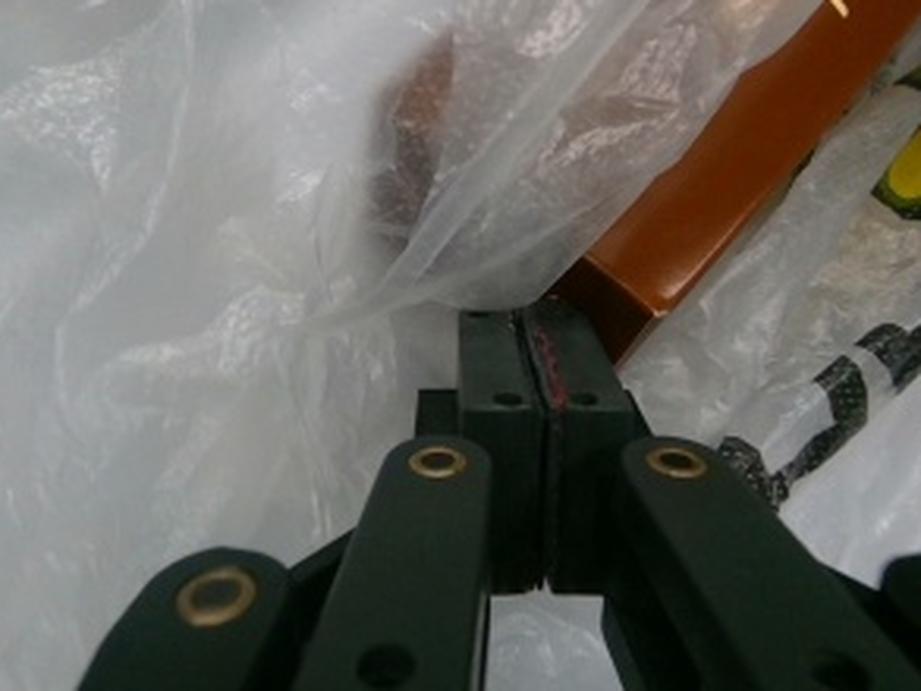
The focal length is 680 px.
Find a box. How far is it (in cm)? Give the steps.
Position in the image: (762, 158)
Opposite edges: (734, 92), (807, 157)
Span in pixels = sqrt((807 - 734)**2 + (157 - 92)**2) = 98 px
Real span ~ 1.6 cm
Depth = focal length * real span / span in pixels = 680 * 1.6 / 98 = 11.1 cm
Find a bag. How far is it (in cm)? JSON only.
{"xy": [174, 252], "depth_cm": 14.8}
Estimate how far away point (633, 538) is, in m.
0.07
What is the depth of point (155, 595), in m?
0.06
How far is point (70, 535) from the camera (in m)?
0.11
